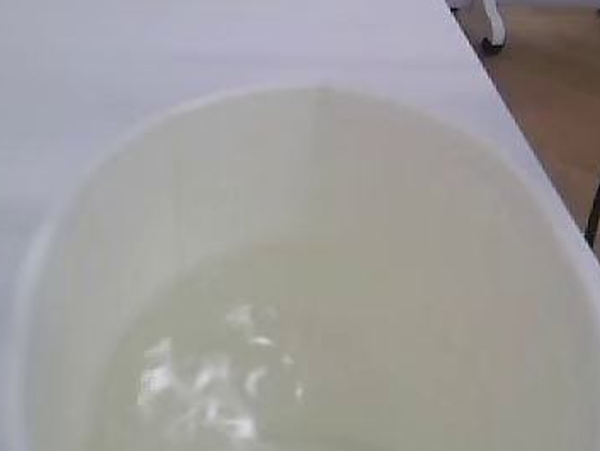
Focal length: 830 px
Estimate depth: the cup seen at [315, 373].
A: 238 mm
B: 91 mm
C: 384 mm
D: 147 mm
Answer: D
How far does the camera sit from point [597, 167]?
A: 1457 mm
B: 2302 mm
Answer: A
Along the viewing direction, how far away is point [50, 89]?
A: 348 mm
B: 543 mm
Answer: A
